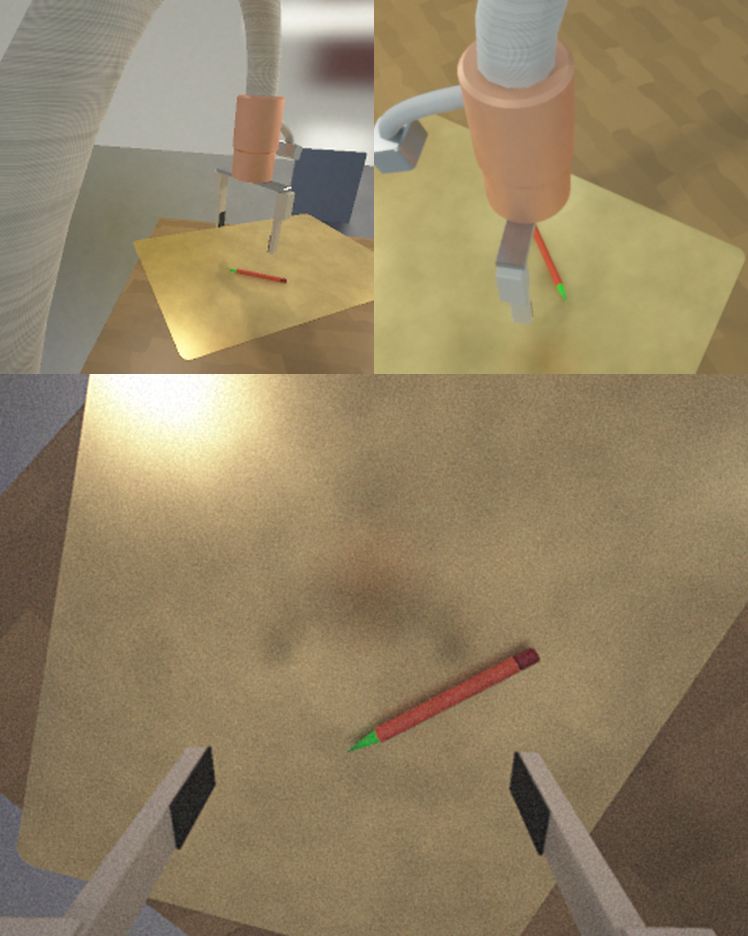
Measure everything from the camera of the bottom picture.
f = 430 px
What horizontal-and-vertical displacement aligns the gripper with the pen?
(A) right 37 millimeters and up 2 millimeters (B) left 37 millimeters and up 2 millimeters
A
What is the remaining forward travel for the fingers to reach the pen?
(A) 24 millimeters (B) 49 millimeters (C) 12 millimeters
B
